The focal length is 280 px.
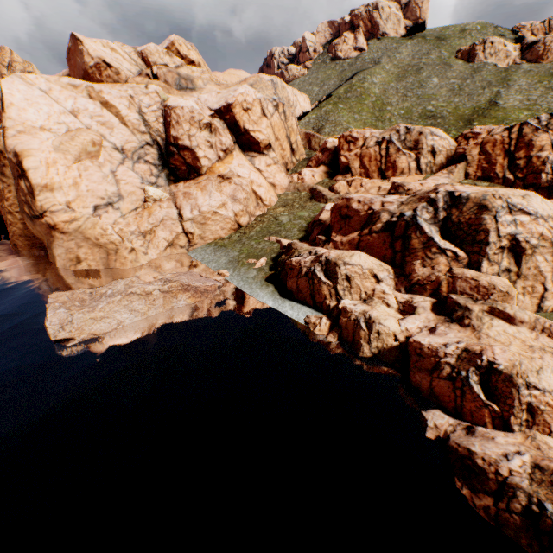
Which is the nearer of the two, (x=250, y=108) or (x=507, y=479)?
(x=507, y=479)

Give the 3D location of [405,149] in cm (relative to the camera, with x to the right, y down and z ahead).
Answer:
(1953, -1914, 4181)

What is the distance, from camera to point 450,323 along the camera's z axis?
17016 mm

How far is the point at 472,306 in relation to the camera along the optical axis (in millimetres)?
17094

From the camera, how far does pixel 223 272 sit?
28906 millimetres

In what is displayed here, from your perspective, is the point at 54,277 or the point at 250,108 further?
the point at 250,108

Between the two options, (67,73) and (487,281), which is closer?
(487,281)

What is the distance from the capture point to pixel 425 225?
2030cm

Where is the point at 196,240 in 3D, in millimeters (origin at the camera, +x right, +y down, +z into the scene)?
(-10217, -4584, 35344)

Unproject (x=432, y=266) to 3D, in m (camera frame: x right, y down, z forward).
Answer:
(10.97, -0.70, 19.45)

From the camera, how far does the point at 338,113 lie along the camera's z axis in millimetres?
65062

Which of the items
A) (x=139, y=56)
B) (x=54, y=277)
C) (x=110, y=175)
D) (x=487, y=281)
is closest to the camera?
(x=487, y=281)

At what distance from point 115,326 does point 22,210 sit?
22.9 meters

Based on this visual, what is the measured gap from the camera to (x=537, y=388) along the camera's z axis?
39.8 ft

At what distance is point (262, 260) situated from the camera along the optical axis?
2905 cm

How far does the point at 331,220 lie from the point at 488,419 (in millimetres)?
19839

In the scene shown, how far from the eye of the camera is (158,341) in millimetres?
19094

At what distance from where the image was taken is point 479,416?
13.1 metres

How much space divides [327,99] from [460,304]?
7250cm

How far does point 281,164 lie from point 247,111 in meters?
10.5

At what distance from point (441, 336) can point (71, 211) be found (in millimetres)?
36339

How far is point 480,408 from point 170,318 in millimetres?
20162

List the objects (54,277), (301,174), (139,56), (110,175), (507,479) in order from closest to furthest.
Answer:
(507,479), (54,277), (110,175), (301,174), (139,56)
